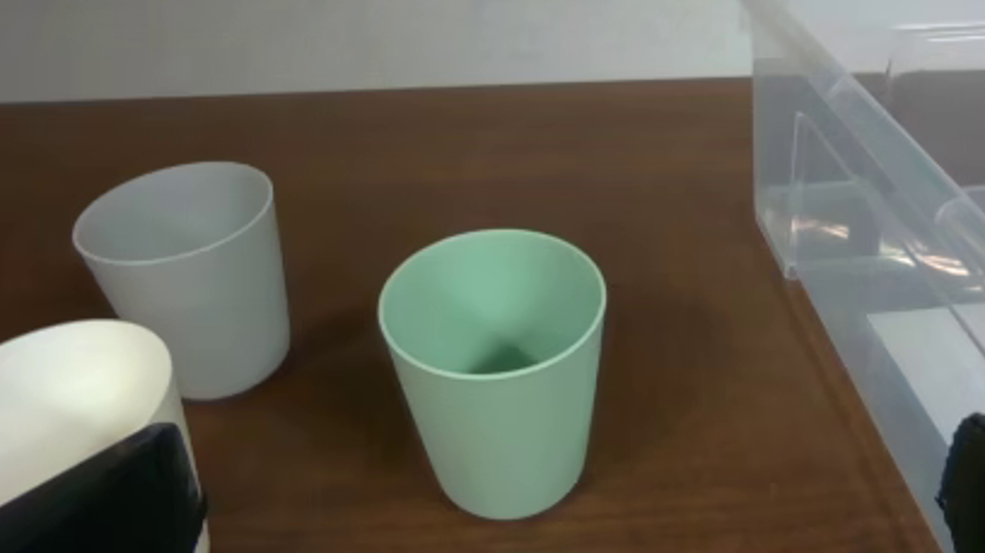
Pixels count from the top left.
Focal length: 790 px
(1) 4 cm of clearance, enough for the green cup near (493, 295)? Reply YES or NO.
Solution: NO.
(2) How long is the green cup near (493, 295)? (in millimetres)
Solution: The longest visible dimension of the green cup near (493, 295) is 102 mm.
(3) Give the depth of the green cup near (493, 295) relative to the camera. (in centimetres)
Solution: The distance from the camera to the green cup near (493, 295) is 30.5 cm.
